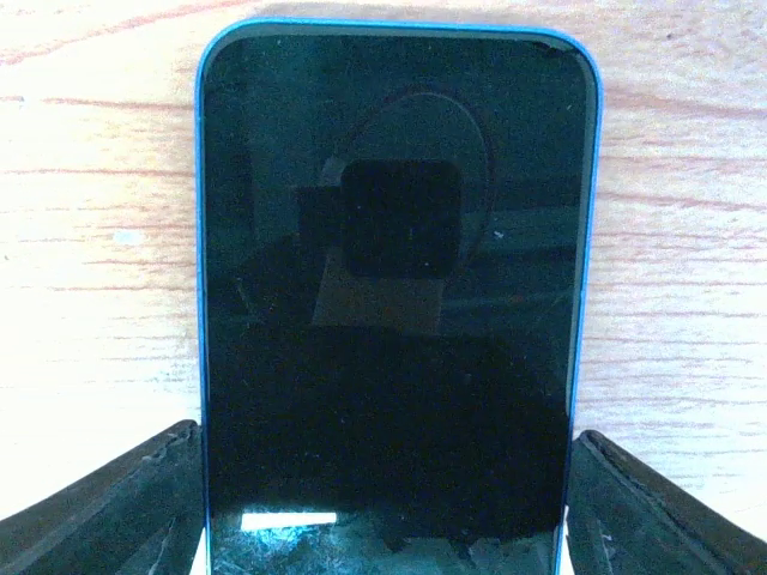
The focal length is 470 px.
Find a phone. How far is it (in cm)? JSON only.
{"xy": [398, 170], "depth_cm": 8.1}
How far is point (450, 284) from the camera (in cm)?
8.4
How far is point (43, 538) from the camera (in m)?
0.054
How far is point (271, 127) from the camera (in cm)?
7.9
